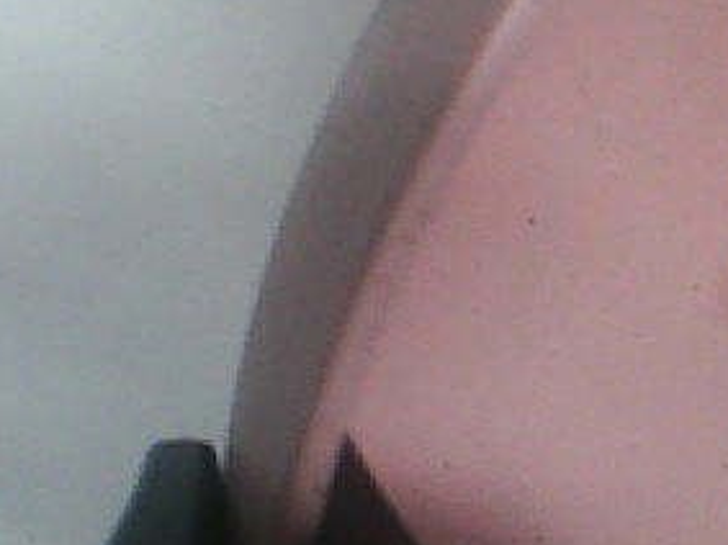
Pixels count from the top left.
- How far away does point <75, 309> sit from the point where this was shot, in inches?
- 9.1 inches
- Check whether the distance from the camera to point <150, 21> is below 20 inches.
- Yes
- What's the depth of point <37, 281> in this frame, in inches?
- 8.9 inches
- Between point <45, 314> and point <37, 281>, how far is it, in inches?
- 0.3 inches
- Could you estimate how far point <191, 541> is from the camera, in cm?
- 9.7 centimetres
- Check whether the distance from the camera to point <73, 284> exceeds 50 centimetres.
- No
